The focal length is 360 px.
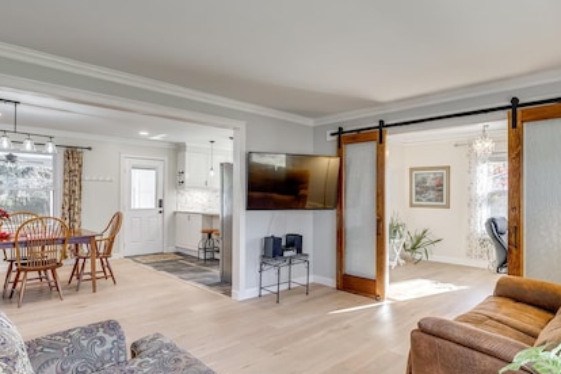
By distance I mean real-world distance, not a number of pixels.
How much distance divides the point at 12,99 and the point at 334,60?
3847 millimetres

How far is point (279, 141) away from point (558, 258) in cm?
326

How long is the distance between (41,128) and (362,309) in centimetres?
588

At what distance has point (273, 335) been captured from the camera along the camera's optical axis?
327 cm

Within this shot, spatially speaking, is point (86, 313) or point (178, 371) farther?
point (86, 313)

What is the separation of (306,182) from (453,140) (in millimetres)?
3417

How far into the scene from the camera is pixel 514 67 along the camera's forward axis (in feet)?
9.97

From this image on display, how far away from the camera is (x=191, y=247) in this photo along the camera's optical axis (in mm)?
7454

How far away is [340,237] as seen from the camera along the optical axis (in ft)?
16.0

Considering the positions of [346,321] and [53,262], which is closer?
[346,321]

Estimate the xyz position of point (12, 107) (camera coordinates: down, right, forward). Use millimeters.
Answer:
(-1010, -3420, 4786)

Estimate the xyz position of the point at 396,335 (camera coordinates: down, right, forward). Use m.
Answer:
(1.36, 1.06, 3.24)

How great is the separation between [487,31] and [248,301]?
355 cm

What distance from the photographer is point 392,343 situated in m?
3.07

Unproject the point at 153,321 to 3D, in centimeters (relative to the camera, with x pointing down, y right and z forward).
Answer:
(135, -126, 365)

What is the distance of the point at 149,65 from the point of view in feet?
10.4

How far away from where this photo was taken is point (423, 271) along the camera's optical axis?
5815 millimetres

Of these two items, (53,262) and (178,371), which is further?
(53,262)

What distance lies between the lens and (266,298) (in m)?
4.43

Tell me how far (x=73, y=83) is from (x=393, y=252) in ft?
17.1

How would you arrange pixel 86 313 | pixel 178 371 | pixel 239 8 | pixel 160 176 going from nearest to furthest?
pixel 178 371 → pixel 239 8 → pixel 86 313 → pixel 160 176

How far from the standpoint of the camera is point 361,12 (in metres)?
2.20

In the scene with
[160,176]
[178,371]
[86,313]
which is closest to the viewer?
[178,371]
